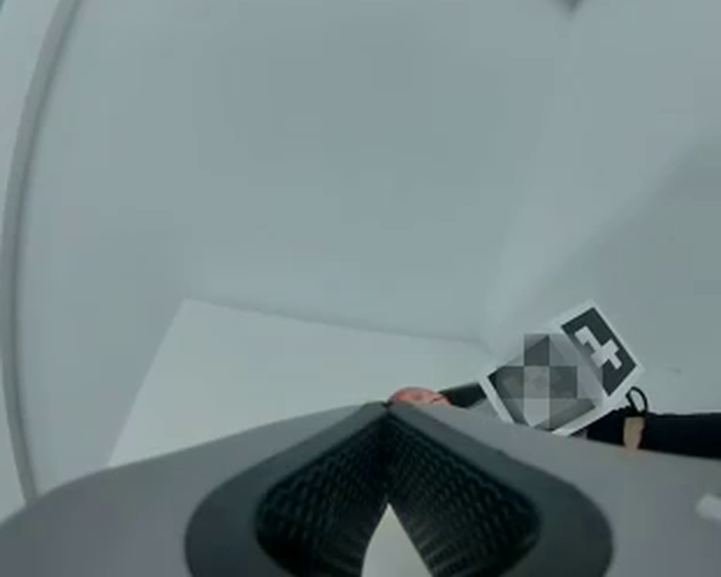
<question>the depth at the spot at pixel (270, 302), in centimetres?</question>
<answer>61.8 centimetres</answer>
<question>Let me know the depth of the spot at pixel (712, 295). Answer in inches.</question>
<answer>13.5 inches</answer>
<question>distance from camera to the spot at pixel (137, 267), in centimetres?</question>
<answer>54.2 centimetres</answer>
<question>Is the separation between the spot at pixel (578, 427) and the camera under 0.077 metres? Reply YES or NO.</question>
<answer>NO</answer>
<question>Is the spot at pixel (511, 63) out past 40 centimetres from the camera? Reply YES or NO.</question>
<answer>YES</answer>
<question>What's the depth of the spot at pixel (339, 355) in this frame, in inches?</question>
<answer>21.2 inches</answer>
